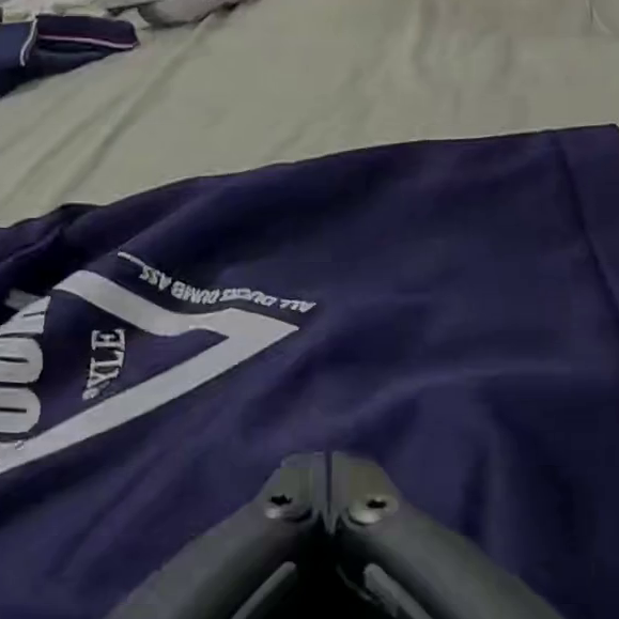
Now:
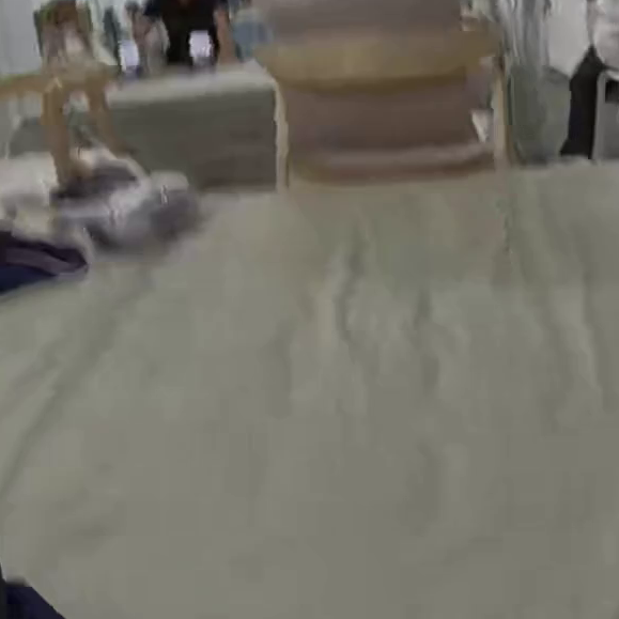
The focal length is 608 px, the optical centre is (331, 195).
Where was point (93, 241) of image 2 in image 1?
[145, 21]
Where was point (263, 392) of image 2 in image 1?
[336, 124]
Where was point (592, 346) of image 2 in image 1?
out of view
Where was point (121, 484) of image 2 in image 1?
hidden
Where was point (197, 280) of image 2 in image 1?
[259, 40]
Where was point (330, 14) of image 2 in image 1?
out of view
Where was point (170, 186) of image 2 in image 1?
out of view
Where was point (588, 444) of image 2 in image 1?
out of view
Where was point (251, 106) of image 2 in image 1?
out of view
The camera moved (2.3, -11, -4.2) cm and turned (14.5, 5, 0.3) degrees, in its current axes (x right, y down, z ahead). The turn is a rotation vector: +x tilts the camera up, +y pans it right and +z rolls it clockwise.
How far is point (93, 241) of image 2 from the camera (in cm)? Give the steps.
In image 1: (145, 21)
Lens distortion: too large to triangulate
Depth ≈ 91.7 cm
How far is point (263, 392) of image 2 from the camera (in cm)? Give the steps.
In image 1: (336, 124)
Lens distortion: too large to triangulate
Depth ≈ 52.5 cm
